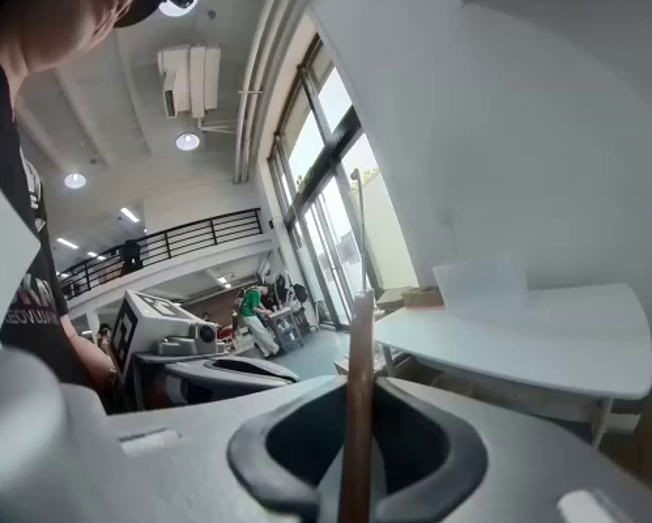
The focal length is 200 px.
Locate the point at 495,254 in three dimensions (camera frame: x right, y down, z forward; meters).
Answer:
(0.937, -0.059, 0.852)

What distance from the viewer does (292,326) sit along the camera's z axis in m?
3.74

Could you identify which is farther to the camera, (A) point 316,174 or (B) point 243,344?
(B) point 243,344

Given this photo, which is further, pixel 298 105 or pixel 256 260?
pixel 256 260

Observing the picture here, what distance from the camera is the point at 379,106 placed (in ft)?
4.26

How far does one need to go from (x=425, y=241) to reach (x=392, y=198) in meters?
0.43

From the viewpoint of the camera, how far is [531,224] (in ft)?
2.13

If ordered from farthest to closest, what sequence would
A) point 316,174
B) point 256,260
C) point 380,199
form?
point 256,260
point 316,174
point 380,199

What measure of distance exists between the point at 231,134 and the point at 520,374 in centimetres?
640.9

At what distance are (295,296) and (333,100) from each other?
362.8 centimetres

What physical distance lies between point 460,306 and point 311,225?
10.743ft

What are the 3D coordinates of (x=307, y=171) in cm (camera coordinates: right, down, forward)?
(-31.7, -142.1, 306.1)

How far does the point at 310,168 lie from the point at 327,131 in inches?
25.90

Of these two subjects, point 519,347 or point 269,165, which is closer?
point 519,347

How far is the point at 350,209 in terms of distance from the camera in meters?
2.42

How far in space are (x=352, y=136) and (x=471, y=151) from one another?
1.55 metres

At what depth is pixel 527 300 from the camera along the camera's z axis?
0.54m

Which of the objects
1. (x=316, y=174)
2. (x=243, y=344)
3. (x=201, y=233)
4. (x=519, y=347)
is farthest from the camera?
(x=201, y=233)

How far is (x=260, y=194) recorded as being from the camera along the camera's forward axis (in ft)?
17.20

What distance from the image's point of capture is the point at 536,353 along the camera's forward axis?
0.30 metres

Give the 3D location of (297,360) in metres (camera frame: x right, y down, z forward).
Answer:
(-0.503, 1.577, 2.982)

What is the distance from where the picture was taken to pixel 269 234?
543.5 centimetres

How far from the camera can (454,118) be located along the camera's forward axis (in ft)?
2.82
